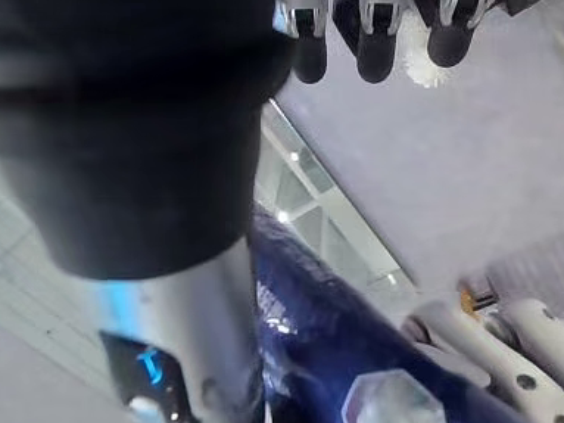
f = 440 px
Input: Find the depth of point (358, 196). Use cm. Digits only.
Output: 62.2
Input: Depth reading at point (452, 280) in cm? Digits only.
Output: 68.3
Input: Need the farther of point (173, 33) and point (538, 214) from the camera.
Output: point (538, 214)
Input: Can you tell if point (333, 158) is more than 100 cm away from the camera? Reply YES or NO.
Output: NO.
Input: What depth does the camera see point (383, 215) at in cm? Digits only.
Output: 63.3
Input: How far from the camera would you say point (368, 21) is in cm? Digits only.
Output: 17.0
Input: I'd like to know the distance between point (538, 214) and point (368, 21). Use cm. Digits only.
Output: 55.2
